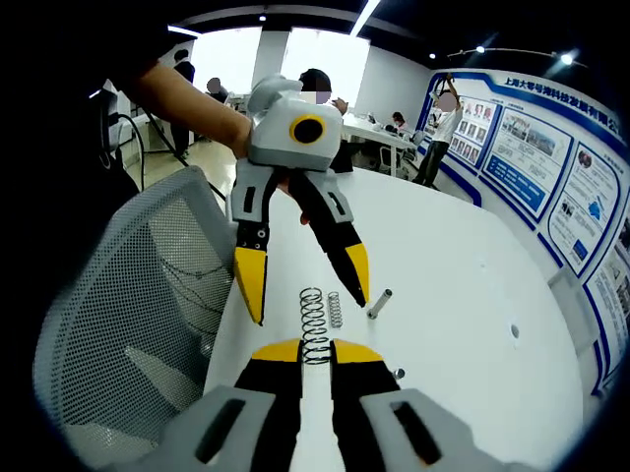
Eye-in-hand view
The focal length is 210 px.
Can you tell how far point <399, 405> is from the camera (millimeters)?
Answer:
46
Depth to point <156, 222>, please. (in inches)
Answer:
7.7
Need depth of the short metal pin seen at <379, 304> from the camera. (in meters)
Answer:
0.264
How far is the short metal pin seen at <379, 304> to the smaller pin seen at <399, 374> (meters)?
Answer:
0.107
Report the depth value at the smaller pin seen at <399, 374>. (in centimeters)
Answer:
16.9
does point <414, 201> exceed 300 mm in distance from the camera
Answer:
yes
